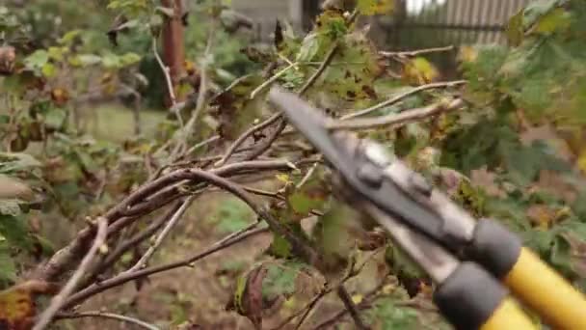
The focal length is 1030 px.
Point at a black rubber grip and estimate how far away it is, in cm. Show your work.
Pixel: (494, 247)
Edge pixels: (479, 221), (508, 272)
Apparent span = √((508 - 479)² + (272 - 221)²) = 59 px
Actual span ≈ 4.6 cm
Depth = focal length × actual span / apparent span = 1030 × 4.6 / 59 = 80.3 cm
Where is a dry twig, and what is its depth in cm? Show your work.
Pixel: (396, 117)
Edge pixels: (328, 128), (463, 105)
Apparent span = √((463 - 328)² + (128 - 105)²) = 137 px
Actual span ≈ 10.9 cm
Depth = focal length × actual span / apparent span = 1030 × 10.9 / 137 = 81.9 cm
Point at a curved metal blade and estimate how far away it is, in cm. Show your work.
Pixel: (352, 168)
Edge pixels: (269, 93), (448, 245)
Apparent span = √((448 - 269)² + (245 - 93)²) = 235 px
Actual span ≈ 18.4 cm
Depth = focal length × actual span / apparent span = 1030 × 18.4 / 235 = 80.6 cm
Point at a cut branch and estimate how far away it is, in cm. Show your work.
Pixel: (158, 268)
Edge pixels: (64, 305), (266, 230)
Apparent span = √((266 - 64)² + (305 - 230)²) = 215 px
Actual span ≈ 23.5 cm
Depth = focal length × actual span / apparent span = 1030 × 23.5 / 215 = 112.6 cm
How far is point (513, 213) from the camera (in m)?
1.12
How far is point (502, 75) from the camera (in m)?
1.02
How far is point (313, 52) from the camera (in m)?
1.11
